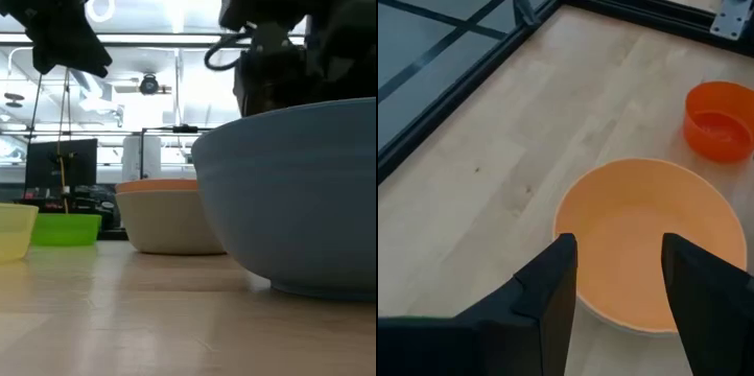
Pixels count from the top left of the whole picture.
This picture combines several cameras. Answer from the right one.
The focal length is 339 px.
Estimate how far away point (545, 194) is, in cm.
40.2
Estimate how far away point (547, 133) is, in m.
0.458
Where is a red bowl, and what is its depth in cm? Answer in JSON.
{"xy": [727, 120], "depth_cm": 48.6}
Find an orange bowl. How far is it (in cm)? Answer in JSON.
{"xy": [645, 244], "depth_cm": 35.5}
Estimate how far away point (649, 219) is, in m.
0.361
